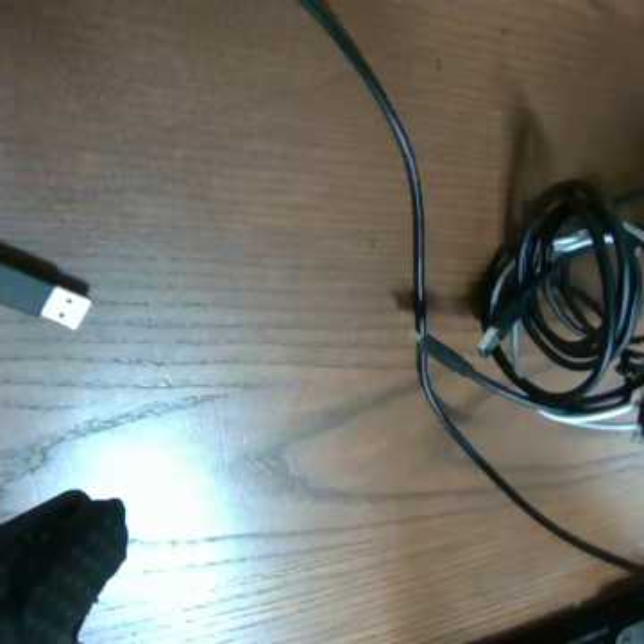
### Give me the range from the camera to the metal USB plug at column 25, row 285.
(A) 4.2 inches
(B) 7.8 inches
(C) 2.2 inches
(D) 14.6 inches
(B)

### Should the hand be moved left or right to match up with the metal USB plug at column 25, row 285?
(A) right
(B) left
(B)

